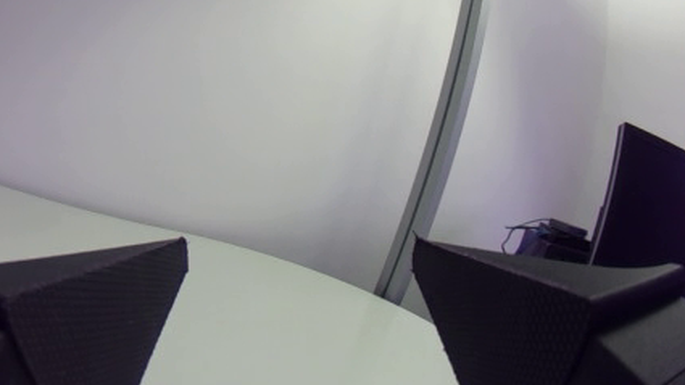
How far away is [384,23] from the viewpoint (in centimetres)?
85.3

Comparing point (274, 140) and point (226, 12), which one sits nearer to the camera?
point (226, 12)

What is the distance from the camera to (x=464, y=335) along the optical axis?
8.8 cm

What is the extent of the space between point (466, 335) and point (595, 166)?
196.3cm

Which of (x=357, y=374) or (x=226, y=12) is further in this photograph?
(x=226, y=12)

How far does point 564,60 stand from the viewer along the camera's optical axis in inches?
49.59

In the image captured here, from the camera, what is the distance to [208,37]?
679mm

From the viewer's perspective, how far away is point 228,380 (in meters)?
0.36

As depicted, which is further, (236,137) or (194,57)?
(236,137)

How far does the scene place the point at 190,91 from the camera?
69.3 cm

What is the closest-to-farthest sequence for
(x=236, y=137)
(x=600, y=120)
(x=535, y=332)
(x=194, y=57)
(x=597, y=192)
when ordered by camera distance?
(x=535, y=332)
(x=194, y=57)
(x=236, y=137)
(x=600, y=120)
(x=597, y=192)

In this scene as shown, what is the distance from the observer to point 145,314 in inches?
3.09

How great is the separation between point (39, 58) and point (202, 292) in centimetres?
57.6

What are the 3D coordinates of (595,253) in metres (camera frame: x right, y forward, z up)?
(0.578, 0.685, -0.154)

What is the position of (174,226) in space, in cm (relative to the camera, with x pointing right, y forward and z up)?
(-36.8, 75.4, -8.2)

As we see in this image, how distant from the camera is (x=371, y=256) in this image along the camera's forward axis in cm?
102.4

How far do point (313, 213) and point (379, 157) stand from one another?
0.22 m

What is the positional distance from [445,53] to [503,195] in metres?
0.56

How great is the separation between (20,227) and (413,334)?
0.71 meters

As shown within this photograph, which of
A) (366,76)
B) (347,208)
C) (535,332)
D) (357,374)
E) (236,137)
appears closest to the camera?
(535,332)

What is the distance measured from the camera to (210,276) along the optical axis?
0.60 metres

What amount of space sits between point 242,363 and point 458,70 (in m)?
0.66

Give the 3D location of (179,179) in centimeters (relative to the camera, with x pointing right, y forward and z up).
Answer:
(-34.7, 73.3, 2.3)
